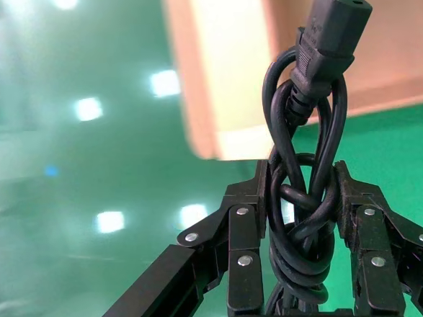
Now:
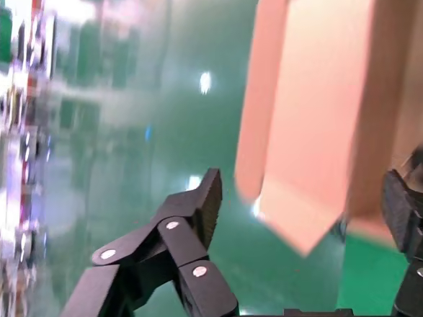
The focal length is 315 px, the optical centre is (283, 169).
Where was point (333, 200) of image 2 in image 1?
hidden
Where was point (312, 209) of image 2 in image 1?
[263, 128]
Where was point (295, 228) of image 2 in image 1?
[255, 146]
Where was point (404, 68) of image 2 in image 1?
[294, 11]
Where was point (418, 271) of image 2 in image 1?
on the gripper
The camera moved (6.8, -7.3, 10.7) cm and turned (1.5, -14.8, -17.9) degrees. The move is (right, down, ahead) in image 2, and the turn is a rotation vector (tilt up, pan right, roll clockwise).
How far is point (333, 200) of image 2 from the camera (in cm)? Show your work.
Same point in image 1: hidden, so can't triangulate
Estimated depth: about 29.8 cm
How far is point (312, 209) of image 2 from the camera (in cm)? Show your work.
Same point in image 1: (263, 128)
Lens distortion: small
With the camera's turn undone = (263, 128) rotated by (-1.5, 14.8, 17.9) degrees = (356, 144)
Disparity in y = 144 - 209 = -65 px
Pixels from centre = 144 - 169 = -25 px
Depth = (focal length * move down - pixels from centre * move ahead) / disparity = (315 * (-7.3) - (-25) * 10.7) / (-65) = (-2299.5 - (-267.5)) / (-65) = -2032 / (-65) = 31.3 cm
